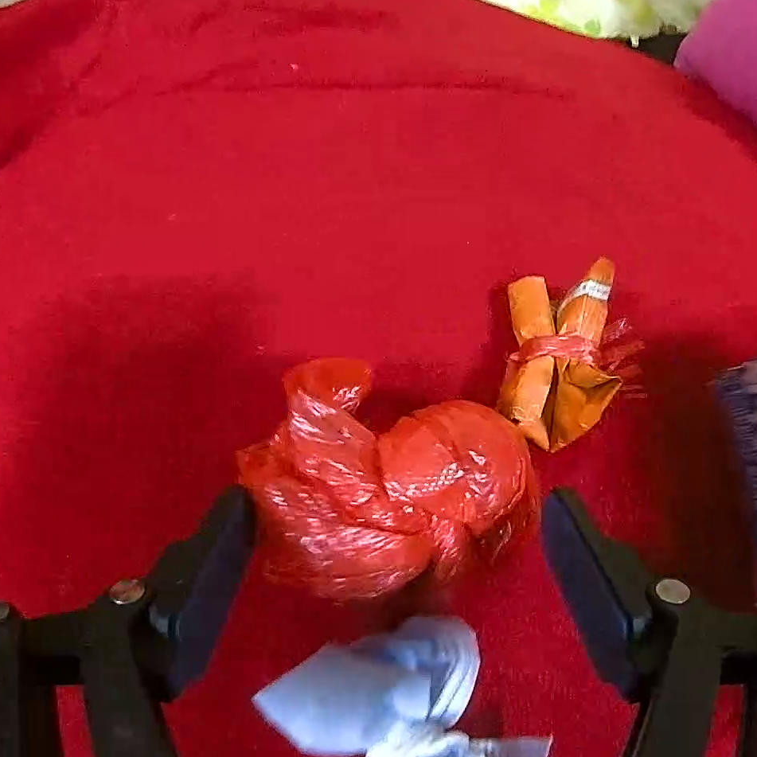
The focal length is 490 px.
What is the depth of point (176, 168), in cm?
22.1
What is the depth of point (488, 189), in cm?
23.1
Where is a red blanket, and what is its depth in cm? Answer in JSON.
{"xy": [230, 157], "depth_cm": 22.8}
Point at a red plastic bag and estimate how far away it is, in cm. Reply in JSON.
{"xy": [363, 512], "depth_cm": 10.7}
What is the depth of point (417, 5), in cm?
35.4
